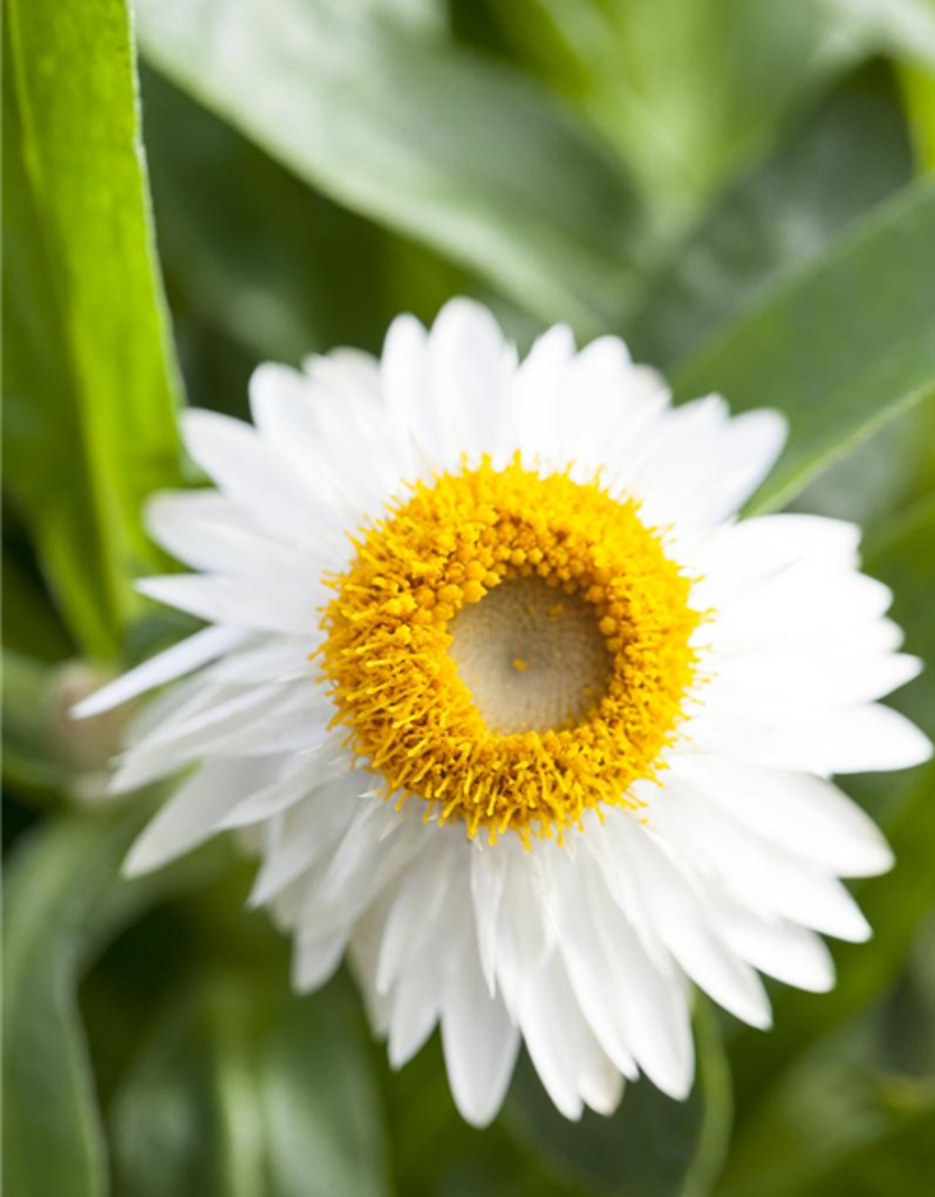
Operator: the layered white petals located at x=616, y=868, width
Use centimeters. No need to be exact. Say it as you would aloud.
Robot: five centimetres
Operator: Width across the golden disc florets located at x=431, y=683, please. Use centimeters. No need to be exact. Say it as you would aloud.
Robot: two centimetres
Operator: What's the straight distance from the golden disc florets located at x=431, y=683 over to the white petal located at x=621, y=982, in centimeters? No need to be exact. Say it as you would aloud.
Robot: two centimetres
